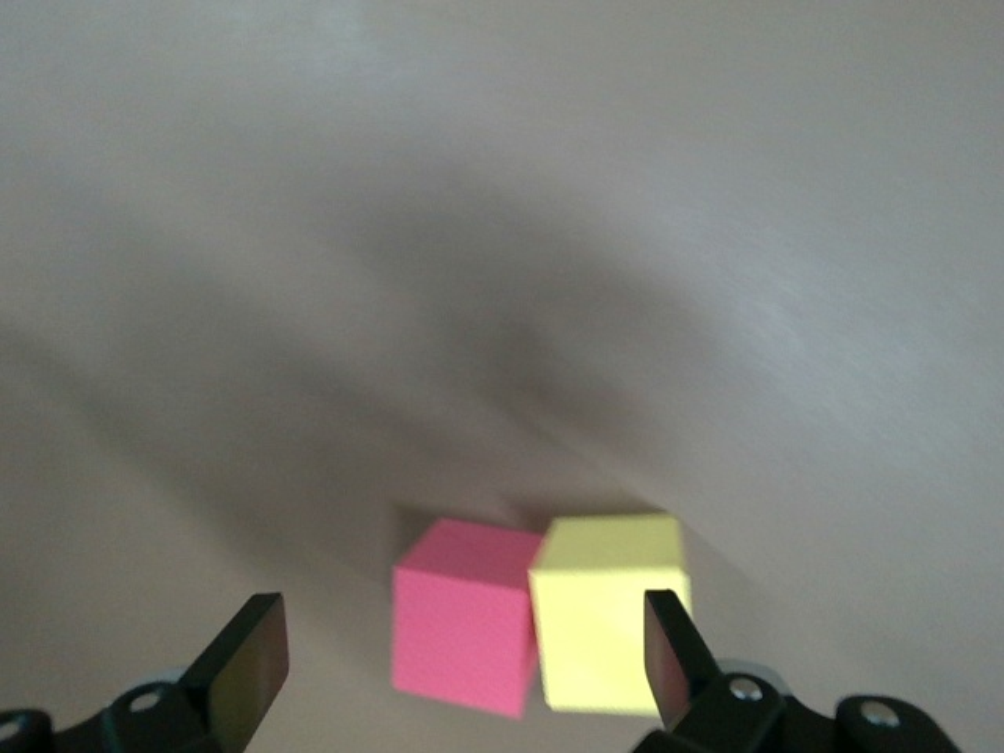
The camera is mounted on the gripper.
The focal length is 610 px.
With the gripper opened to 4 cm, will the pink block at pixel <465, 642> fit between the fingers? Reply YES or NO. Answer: NO
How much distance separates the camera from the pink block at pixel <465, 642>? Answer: Roughly 26.3 cm from the viewpoint.
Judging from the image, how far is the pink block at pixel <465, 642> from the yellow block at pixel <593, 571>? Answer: They're about 6.7 cm apart.
